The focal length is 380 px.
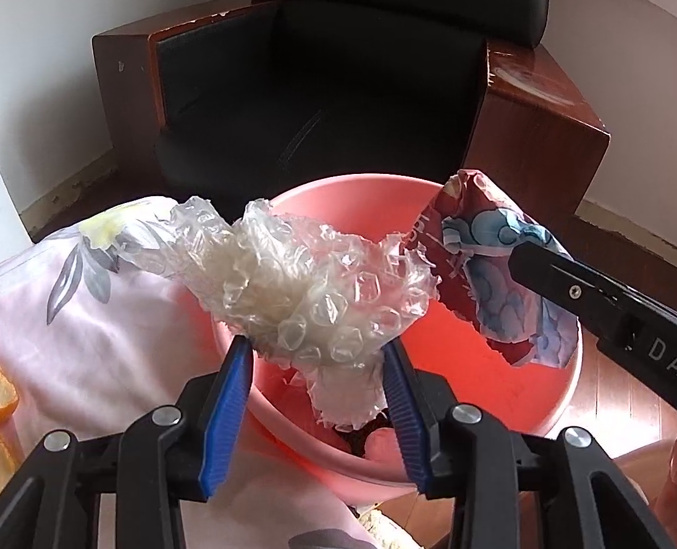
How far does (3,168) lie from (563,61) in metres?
1.613

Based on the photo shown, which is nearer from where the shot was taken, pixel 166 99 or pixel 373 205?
pixel 373 205

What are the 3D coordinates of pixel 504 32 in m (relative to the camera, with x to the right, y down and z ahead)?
(0.403, -0.561, 0.704)

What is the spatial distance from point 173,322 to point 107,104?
0.675 meters

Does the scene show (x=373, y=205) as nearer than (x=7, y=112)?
Yes

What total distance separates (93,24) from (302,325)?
119.9 cm

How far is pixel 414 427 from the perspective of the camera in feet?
0.264

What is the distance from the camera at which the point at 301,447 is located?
0.146 m

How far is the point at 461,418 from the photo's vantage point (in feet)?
0.255

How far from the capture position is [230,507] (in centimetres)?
15.3

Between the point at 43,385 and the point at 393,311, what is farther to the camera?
the point at 43,385

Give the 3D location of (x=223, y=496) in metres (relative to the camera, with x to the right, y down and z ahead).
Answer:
(-0.054, 0.109, 0.156)

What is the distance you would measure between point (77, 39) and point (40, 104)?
215 mm

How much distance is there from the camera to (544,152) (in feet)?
1.357

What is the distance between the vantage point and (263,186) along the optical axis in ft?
1.870

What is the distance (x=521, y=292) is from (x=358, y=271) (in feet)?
0.283

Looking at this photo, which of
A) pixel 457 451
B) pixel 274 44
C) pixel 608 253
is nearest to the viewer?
pixel 457 451

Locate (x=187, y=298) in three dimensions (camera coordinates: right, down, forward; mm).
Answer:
(-95, 16, 228)

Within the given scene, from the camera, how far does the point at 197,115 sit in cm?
66.2

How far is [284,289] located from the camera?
0.108m

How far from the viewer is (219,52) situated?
2.227ft

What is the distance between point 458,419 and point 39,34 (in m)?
1.163

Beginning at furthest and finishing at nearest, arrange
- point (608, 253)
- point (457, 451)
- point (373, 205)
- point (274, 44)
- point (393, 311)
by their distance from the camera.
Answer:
point (608, 253) → point (274, 44) → point (373, 205) → point (393, 311) → point (457, 451)
